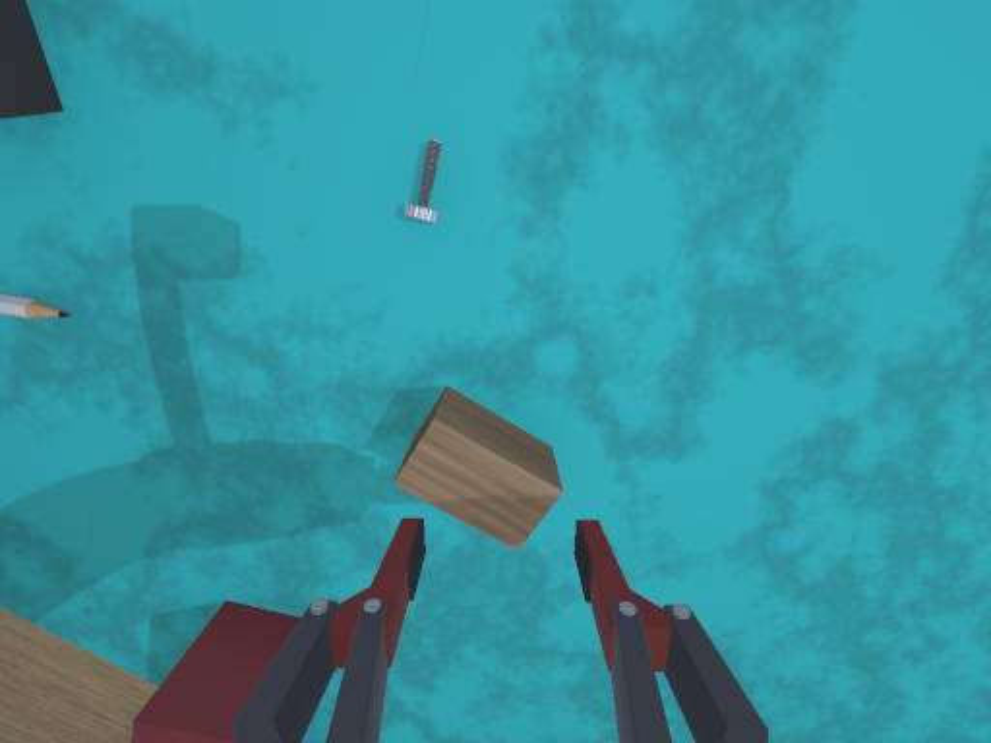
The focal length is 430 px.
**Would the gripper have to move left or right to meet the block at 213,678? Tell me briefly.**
Should be left.

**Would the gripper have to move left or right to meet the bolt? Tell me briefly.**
Should be left.

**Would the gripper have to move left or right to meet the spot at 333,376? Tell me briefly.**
Should be left.

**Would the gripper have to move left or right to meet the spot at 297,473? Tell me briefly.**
Should be left.

